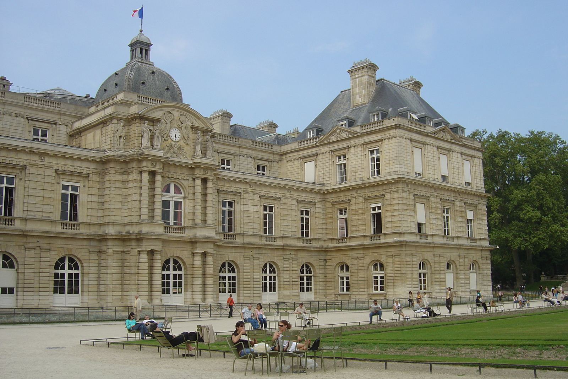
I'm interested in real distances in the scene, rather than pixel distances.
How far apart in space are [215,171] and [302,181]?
1016 cm

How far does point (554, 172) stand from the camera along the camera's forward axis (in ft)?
200

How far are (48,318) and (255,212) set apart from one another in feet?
57.7

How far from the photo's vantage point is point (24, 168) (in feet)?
108

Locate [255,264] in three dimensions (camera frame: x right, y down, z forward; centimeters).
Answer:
(-198, 517, 4225)

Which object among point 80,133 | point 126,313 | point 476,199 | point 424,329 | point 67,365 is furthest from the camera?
point 476,199

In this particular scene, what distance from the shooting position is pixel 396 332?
21406mm

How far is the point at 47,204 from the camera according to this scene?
33562 mm

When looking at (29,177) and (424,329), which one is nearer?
(424,329)

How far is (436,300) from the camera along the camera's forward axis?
139 feet

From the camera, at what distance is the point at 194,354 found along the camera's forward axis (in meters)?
16.3

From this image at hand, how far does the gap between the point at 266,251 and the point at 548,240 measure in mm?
27156

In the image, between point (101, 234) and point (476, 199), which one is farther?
point (476, 199)

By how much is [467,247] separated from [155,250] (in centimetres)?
2477

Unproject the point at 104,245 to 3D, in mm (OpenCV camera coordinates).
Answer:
(-10318, 3205, 35062)

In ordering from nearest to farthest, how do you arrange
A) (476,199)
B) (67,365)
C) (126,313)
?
(67,365) → (126,313) → (476,199)

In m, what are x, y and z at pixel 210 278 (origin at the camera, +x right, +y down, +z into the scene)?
(-4.50, 5.44, 37.41)

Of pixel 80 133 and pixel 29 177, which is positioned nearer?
pixel 29 177

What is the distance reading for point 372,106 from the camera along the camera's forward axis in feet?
158

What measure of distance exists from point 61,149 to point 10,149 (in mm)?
2758

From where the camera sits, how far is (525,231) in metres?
56.2

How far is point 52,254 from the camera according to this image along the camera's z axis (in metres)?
33.2

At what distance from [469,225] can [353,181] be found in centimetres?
1070
